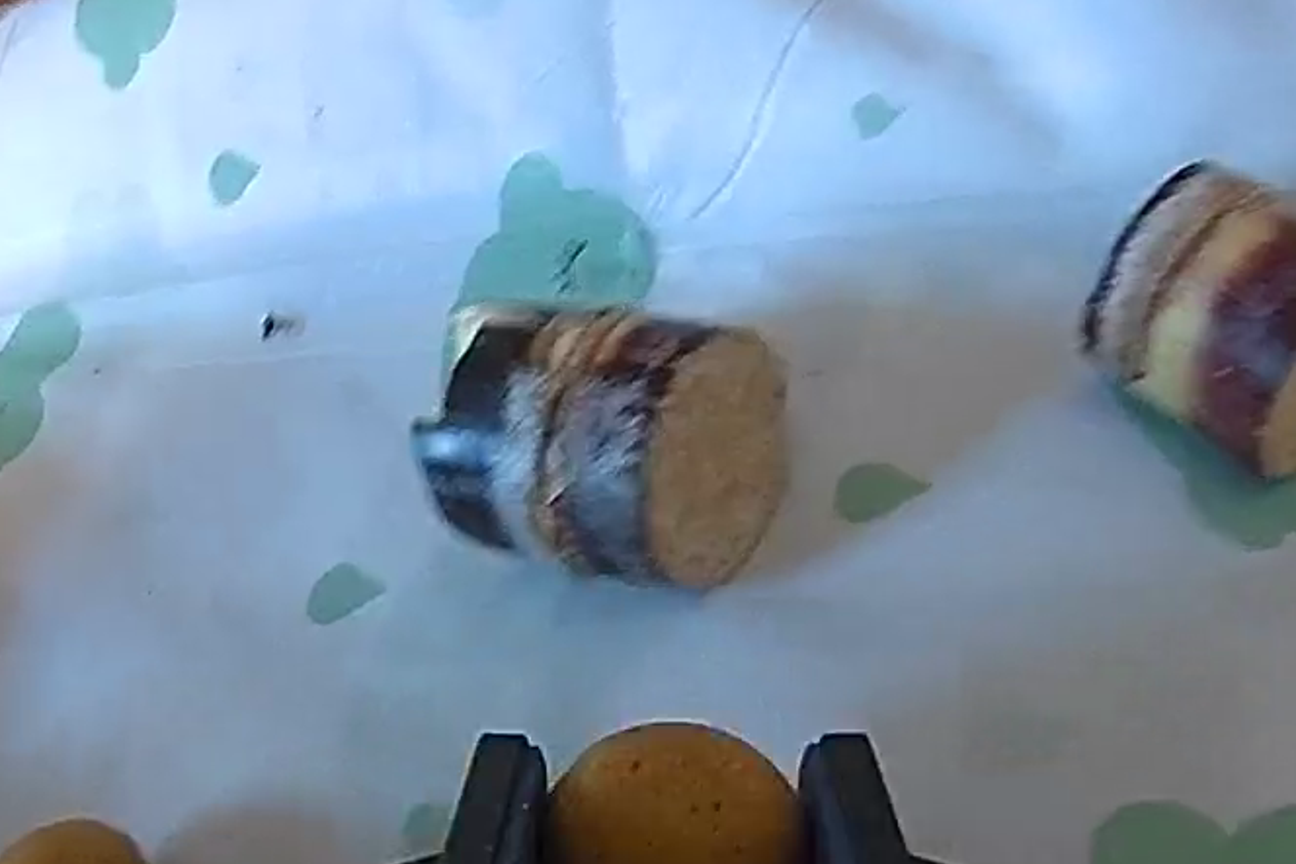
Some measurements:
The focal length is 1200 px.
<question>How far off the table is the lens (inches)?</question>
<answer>Approx. 5.2 inches</answer>
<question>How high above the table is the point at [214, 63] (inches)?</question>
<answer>Approx. 1.8 inches</answer>
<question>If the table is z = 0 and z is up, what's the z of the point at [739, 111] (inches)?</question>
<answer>Approx. 1.0 inches</answer>
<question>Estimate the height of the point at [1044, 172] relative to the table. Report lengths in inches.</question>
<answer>Approx. 0.7 inches</answer>
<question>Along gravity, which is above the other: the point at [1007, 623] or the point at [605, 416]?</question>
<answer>The point at [605, 416]</answer>
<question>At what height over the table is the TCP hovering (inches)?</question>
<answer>Approx. 0.7 inches</answer>
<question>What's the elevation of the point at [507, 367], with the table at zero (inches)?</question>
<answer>Approx. 1.4 inches</answer>
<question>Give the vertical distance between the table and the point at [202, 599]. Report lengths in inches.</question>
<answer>Approx. 0.0 inches</answer>
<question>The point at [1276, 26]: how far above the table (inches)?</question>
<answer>Approx. 1.4 inches</answer>
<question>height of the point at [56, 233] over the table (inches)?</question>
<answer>Approx. 0.8 inches</answer>
